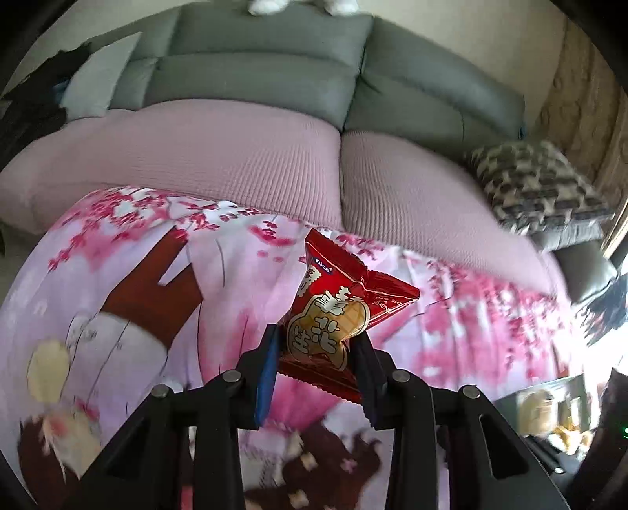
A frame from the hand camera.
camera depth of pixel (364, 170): 0.457 m
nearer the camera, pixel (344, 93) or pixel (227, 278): pixel (227, 278)
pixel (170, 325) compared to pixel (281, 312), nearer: pixel (170, 325)
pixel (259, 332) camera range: 0.177 m
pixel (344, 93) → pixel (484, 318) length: 0.761 m
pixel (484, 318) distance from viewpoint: 0.241 m
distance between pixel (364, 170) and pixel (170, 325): 0.444 m
